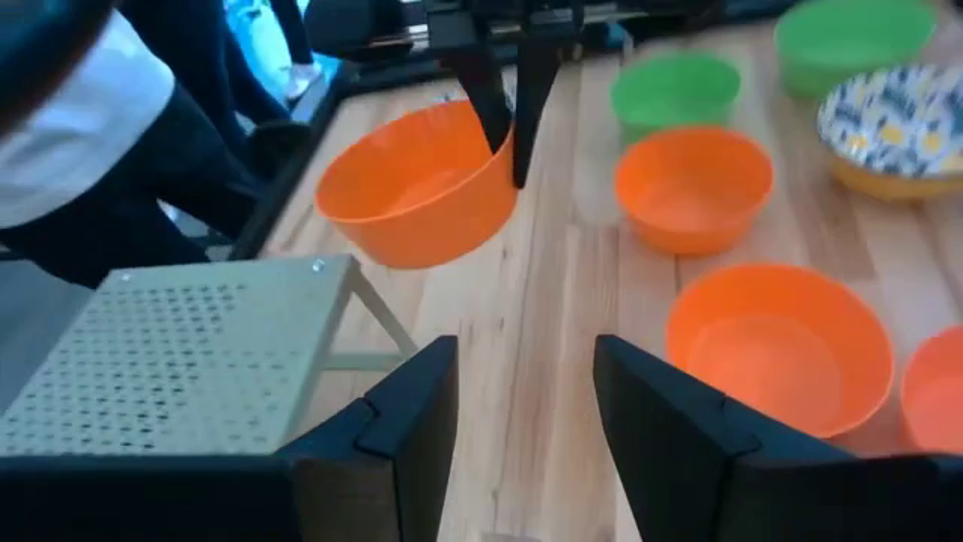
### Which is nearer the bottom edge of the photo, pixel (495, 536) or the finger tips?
Pixel (495, 536)

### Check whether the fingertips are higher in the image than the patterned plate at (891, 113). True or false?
False

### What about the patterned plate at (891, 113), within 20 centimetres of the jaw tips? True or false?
False

